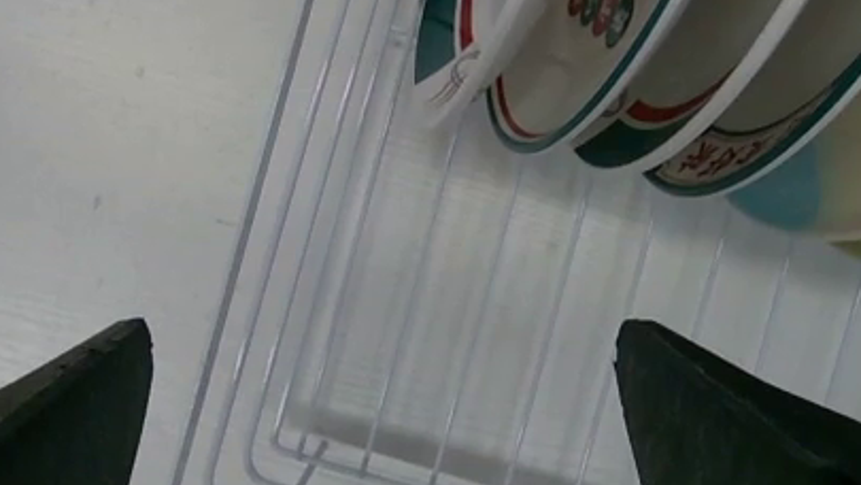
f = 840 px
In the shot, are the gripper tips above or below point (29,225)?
Below.
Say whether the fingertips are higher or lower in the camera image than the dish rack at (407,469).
Higher.
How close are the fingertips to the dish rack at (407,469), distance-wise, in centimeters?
25.2 centimeters.
